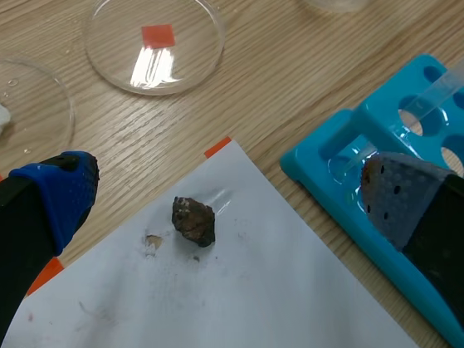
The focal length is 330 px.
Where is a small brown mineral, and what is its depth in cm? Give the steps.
Location: (194, 222)
Edge pixels: (193, 199), (193, 242)
Size in pixels = 242 - 199 = 43 px
Real size ≈ 2.1 cm
Depth = focal length × real size / size in pixels = 330 × 2.1 / 43 = 16.1 cm
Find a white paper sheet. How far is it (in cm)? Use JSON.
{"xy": [265, 310], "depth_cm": 16.4}
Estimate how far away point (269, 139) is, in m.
0.200
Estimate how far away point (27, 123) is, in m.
0.188
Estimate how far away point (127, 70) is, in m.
0.208
